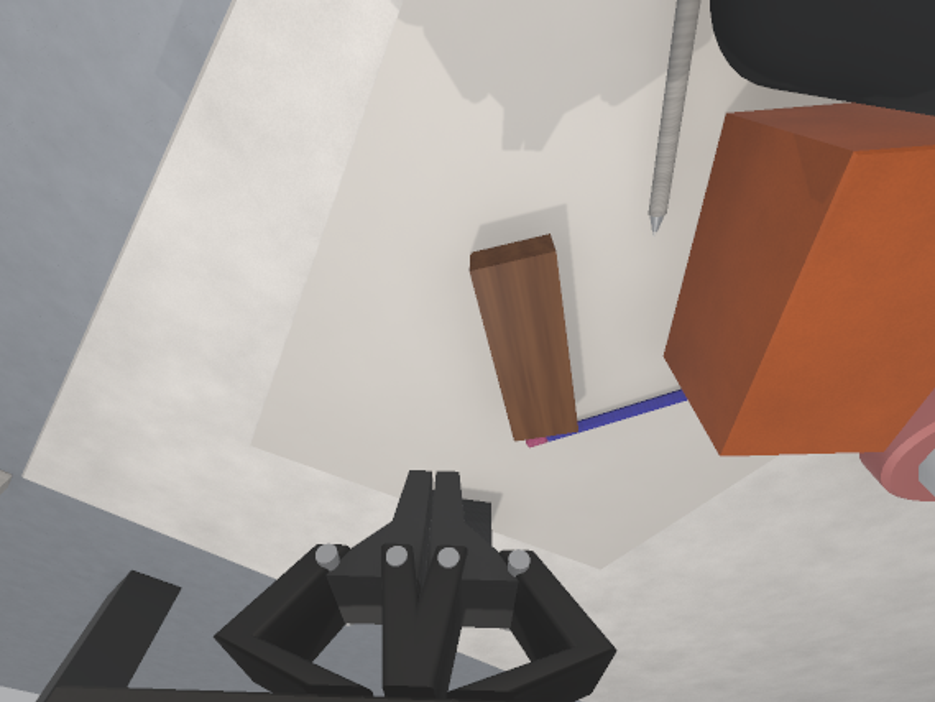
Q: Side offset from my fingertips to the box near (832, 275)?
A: 114 millimetres right
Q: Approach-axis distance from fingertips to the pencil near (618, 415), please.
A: Approximately 114 millimetres
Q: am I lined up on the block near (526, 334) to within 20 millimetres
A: No
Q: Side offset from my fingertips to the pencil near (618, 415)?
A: 95 millimetres right
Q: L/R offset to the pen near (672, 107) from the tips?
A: 80 millimetres right
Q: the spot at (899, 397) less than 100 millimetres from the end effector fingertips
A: No
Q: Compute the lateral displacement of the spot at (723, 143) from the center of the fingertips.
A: 103 millimetres right
